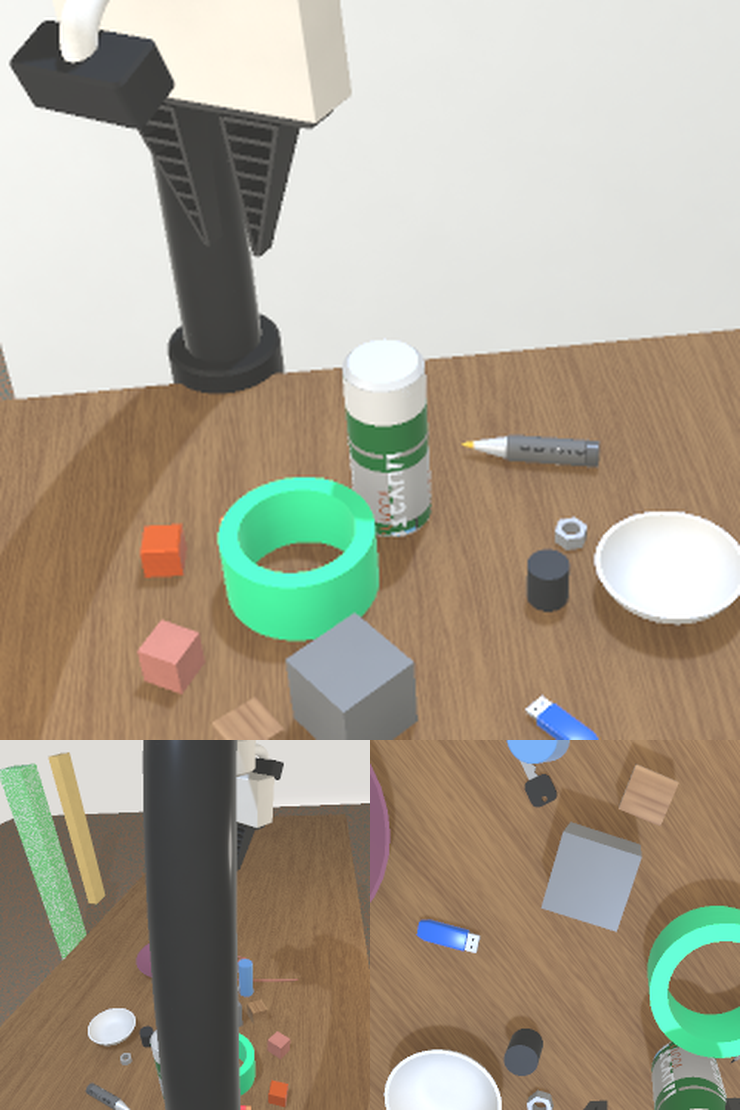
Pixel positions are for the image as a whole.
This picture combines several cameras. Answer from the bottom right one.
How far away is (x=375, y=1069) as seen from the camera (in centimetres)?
51.6

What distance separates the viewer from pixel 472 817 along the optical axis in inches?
17.64

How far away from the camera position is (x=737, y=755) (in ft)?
1.361

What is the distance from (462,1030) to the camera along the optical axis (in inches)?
19.56

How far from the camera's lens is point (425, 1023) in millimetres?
499

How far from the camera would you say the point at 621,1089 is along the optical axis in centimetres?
49.6

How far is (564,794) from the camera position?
0.436m

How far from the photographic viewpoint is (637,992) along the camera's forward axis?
47.1cm

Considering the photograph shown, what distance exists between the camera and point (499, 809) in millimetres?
444
